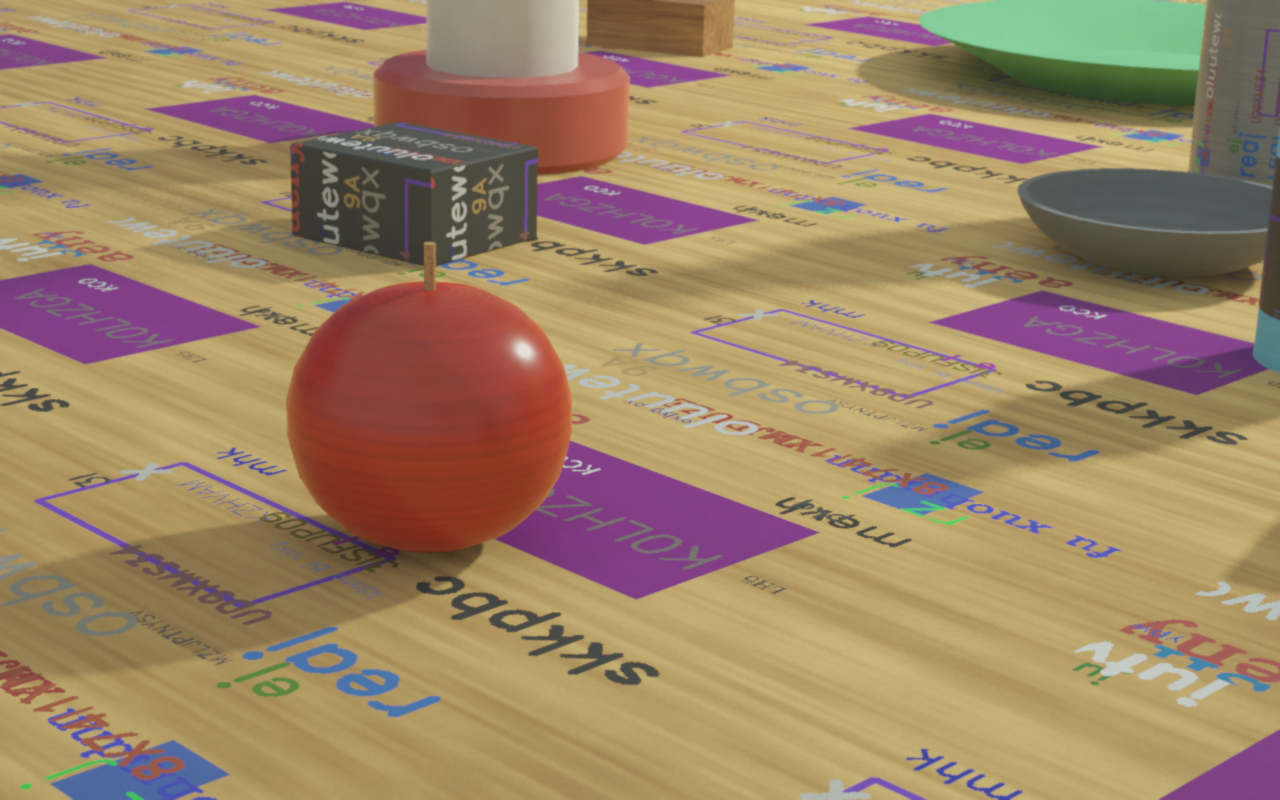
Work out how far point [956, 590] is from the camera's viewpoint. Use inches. 18.7 inches
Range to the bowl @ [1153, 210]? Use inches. 30.9 inches
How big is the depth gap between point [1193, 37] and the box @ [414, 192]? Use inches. 18.3 inches
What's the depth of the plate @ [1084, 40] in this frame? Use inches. 46.4 inches
